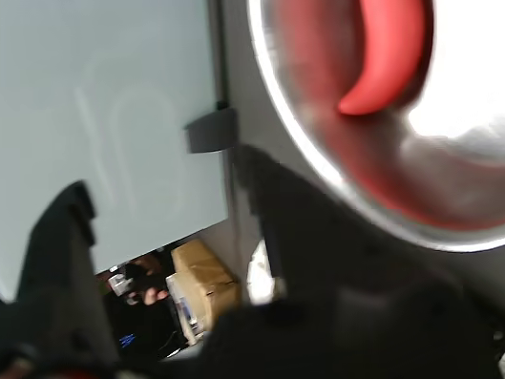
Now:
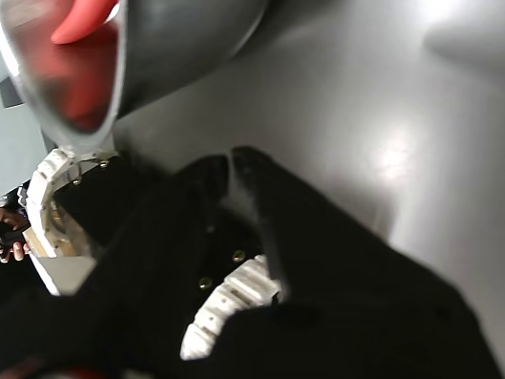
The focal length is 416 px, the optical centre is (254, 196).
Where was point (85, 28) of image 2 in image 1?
[380, 102]
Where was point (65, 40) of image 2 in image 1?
[354, 111]
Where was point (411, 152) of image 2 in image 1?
out of view
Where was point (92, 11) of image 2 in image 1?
[391, 91]
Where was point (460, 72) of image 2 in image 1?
out of view
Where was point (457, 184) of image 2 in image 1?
out of view
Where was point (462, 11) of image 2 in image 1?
out of view
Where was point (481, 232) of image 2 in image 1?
out of view
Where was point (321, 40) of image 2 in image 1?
out of view
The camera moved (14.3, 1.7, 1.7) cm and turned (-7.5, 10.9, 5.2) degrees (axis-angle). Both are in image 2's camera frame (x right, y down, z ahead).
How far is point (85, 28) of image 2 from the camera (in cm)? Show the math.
Same point in image 1: (380, 102)
Lens distortion: too large to triangulate
Depth ≈ 24.5 cm
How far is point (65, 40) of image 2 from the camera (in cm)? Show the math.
Same point in image 1: (354, 111)
Lens distortion: too large to triangulate
Depth ≈ 25.1 cm
